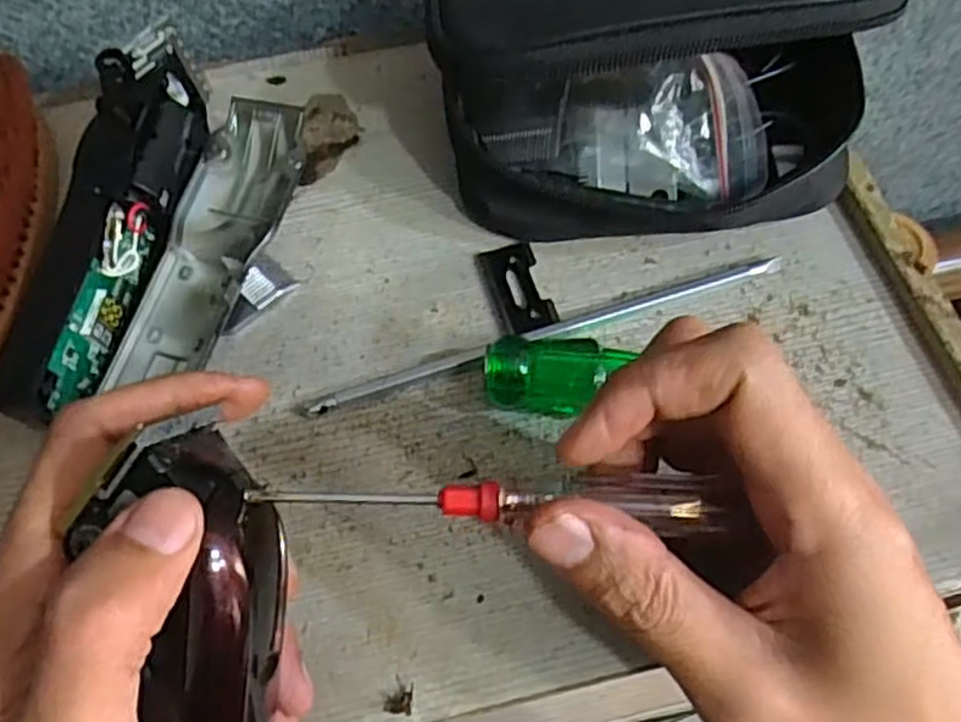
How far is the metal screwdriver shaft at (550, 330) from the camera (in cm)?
29.7
